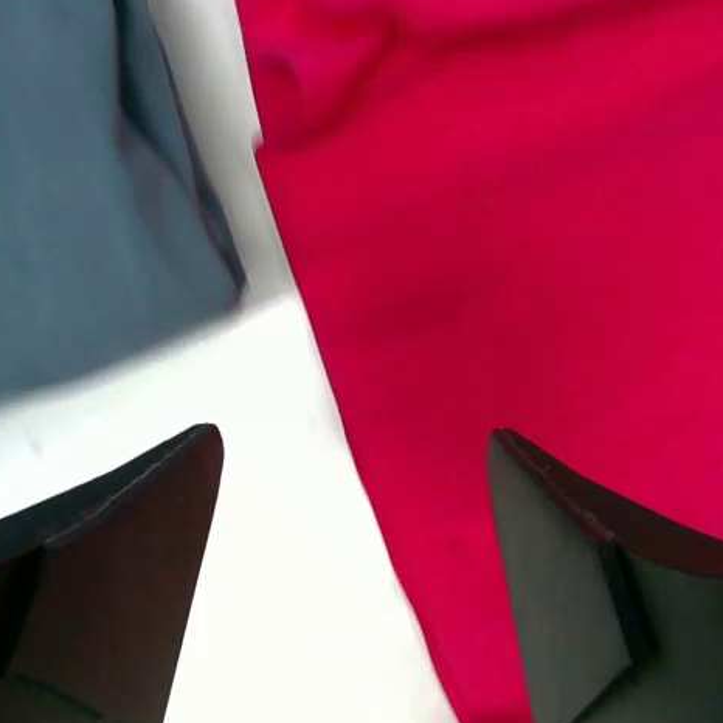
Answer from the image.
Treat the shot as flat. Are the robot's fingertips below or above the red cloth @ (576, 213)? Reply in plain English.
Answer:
In the shot, the robot's fingertips are below the red cloth @ (576, 213).
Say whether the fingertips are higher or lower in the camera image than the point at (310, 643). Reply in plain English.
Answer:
In the camera image, the fingertips appear higher than the point at (310, 643).
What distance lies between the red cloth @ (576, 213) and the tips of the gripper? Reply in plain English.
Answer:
Around 16.3 centimetres, I'd say.
